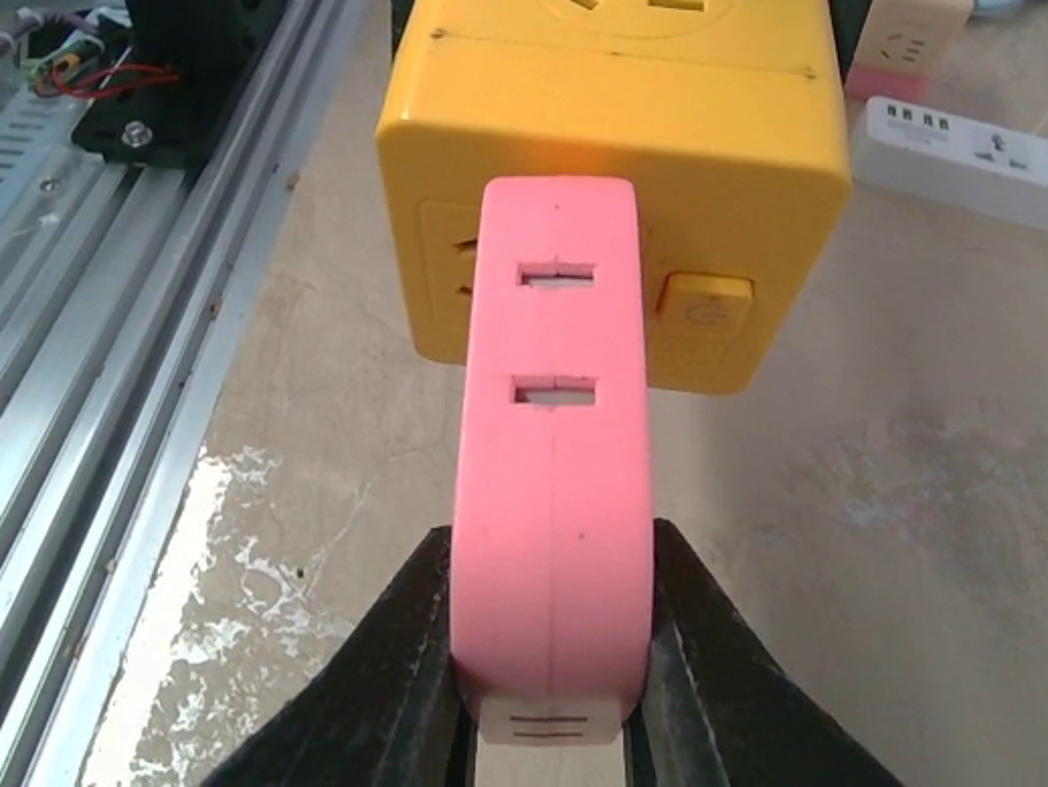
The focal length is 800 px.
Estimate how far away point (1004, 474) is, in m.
0.346
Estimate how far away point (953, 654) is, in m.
0.291
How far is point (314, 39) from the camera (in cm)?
52.4
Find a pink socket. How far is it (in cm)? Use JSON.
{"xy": [553, 525], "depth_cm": 7.1}
